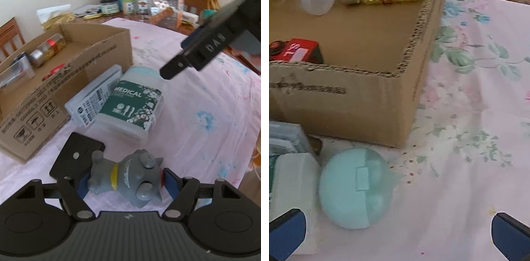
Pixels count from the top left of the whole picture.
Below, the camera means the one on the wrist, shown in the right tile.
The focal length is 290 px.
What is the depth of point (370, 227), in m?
0.195
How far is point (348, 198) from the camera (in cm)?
18.3
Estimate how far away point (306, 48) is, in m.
0.238
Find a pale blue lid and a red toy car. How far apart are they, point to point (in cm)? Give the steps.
Pale blue lid: at (356, 190), depth: about 18.5 cm
Red toy car: at (297, 51), depth: about 23.7 cm
Difference in the image plane: about 13.0 cm
Depth difference = 23.7 - 18.5 = 5.2 cm
Total distance = sqrt(difference in the image plane^2 + depth difference^2) = sqrt(13.0^2 + 5.2^2) = 14.0 cm
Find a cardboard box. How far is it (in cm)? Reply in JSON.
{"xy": [293, 97], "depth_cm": 19.4}
